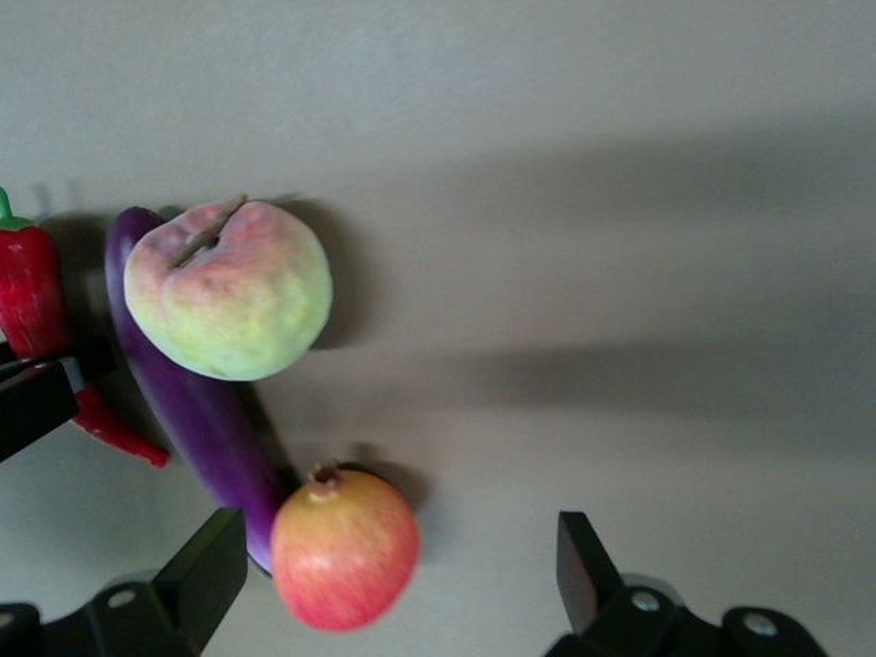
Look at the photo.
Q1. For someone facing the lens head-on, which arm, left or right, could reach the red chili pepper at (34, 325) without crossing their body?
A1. right

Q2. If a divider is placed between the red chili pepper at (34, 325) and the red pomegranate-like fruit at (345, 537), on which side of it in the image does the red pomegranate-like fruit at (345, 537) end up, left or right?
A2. right

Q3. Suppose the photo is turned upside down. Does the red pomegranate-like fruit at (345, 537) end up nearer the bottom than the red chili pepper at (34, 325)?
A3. no

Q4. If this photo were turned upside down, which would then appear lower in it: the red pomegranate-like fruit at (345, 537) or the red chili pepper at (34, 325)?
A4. the red chili pepper

